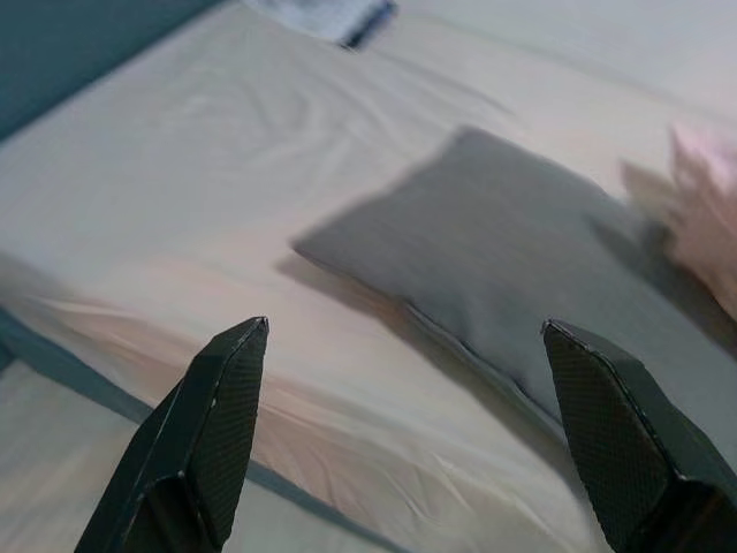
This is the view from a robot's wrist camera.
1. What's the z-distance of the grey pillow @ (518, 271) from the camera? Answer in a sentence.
The distance between the lens and the grey pillow @ (518, 271) is 355 mm.
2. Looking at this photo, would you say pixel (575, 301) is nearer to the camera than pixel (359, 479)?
yep
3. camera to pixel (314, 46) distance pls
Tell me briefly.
From the lens, pixel (314, 46) is about 836 mm away.
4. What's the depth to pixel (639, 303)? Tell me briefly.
The camera depth at pixel (639, 303) is 341 mm.
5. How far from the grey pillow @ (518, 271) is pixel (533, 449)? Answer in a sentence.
The vector from pixel (533, 449) to the grey pillow @ (518, 271) has a length of 143 mm.
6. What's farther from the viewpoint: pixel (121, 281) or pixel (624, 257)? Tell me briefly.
For pixel (121, 281) versus pixel (624, 257), the deeper object is pixel (121, 281).
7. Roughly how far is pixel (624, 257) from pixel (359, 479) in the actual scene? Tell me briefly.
The straight-line distance between pixel (624, 257) and pixel (359, 479) is 282 mm.
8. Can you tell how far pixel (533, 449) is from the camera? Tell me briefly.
By my estimate, pixel (533, 449) is 372 mm from the camera.
